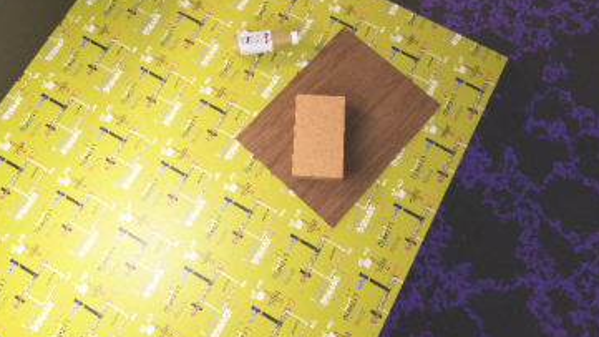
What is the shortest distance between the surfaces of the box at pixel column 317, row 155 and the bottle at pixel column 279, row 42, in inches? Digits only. 5.0
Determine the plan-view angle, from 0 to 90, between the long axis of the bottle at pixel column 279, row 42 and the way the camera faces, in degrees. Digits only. 83
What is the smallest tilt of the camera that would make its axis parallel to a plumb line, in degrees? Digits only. 9
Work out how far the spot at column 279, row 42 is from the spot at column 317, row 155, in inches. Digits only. 11.4
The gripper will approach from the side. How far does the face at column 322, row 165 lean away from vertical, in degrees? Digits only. 90
